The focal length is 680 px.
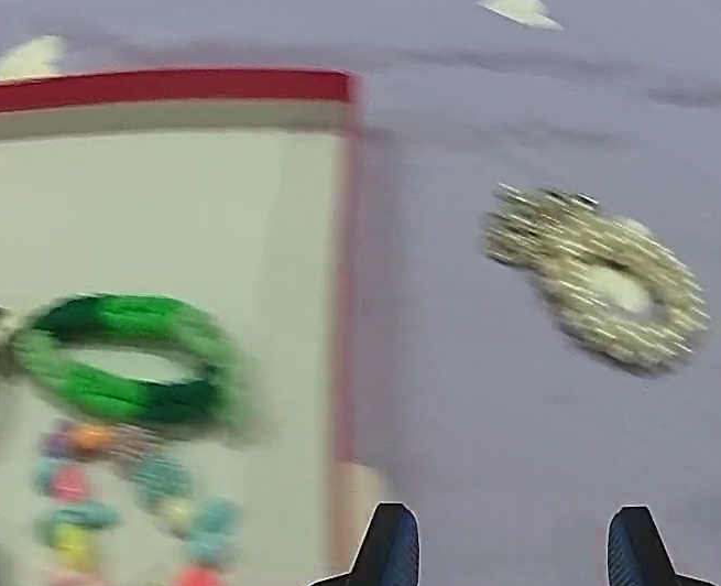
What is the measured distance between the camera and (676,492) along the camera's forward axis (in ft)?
0.624

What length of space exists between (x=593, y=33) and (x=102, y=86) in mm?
234

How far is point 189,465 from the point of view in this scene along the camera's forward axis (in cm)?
18.9

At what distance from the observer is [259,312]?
8.69 inches

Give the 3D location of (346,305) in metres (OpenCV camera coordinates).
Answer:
(-0.005, 0.004, 0.222)

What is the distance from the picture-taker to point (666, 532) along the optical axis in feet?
0.597

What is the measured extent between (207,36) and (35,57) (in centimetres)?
8.9

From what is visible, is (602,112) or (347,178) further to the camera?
(602,112)

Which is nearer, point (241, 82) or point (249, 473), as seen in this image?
point (249, 473)

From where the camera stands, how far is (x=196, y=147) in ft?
0.869

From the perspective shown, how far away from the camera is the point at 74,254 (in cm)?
23.3

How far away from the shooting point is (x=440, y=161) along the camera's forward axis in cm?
26.5

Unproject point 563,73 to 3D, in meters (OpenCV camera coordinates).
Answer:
(0.090, -0.104, 0.295)

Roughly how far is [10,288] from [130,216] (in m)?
0.052

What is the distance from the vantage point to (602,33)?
1.037ft

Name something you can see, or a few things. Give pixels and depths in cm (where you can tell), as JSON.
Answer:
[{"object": "silver beaded bracelet", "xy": [599, 280]}, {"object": "red-rimmed tray", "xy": [137, 86], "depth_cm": 25.9}, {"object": "green bangle", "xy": [137, 351]}, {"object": "pastel bead bracelet", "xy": [137, 531]}]

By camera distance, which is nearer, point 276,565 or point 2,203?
point 276,565

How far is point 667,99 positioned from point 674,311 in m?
0.128
